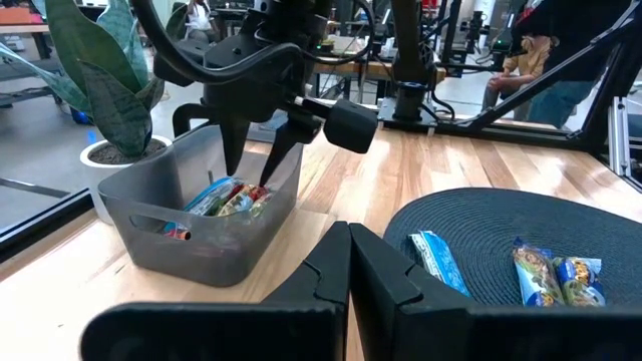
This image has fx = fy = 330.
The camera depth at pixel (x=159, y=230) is 295 millimetres.
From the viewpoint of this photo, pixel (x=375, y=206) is 432 millimetres away.
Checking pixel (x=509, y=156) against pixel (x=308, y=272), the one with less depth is pixel (x=308, y=272).
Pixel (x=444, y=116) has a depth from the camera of 733 millimetres.
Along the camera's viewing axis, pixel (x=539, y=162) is 590 millimetres out.
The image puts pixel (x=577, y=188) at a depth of 509 millimetres.
